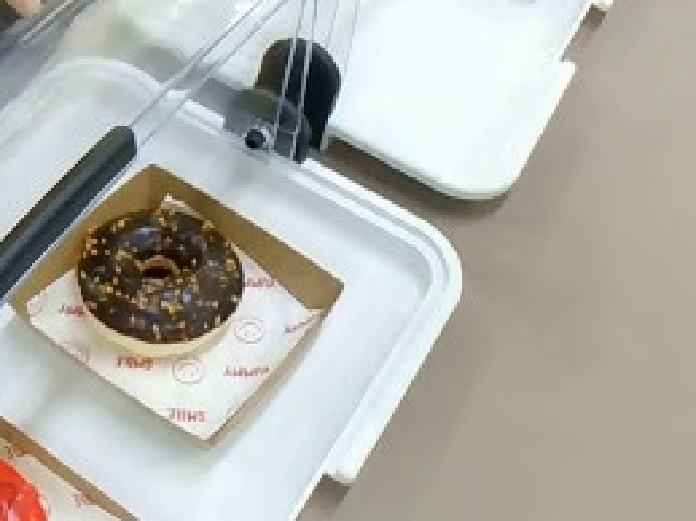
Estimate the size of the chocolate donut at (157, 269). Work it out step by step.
Physical span ≈ 8.9 cm
Opposite edges: (83, 302), (237, 263)
Apparent span = √((237 − 83)² + (302 − 263)²) = 159 px
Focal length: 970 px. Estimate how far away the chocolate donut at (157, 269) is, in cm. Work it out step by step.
Depth = focal length × physical span / apparent span = 970 × 8.9 / 159 = 54.3 cm
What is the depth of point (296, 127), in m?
0.569
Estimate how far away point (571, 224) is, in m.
0.656
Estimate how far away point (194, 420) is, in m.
0.521
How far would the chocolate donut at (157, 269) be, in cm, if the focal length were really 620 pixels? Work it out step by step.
Depth = focal length × physical span / apparent span = 620 × 8.9 / 159 = 34.7 cm
